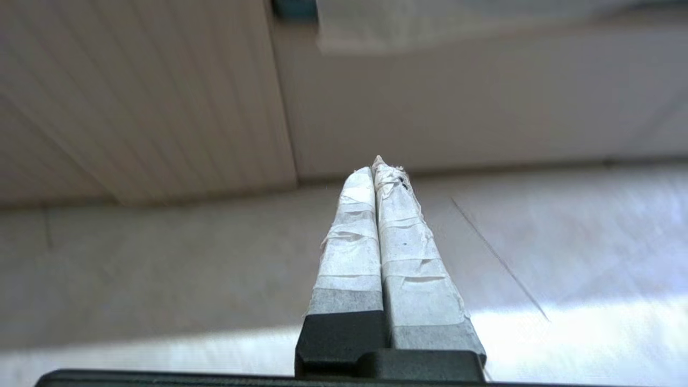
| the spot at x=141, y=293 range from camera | 763 mm |
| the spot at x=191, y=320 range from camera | 732 mm |
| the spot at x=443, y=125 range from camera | 750 mm |
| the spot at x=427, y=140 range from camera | 784 mm |
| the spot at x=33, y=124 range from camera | 619 mm |
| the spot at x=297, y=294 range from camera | 763 mm |
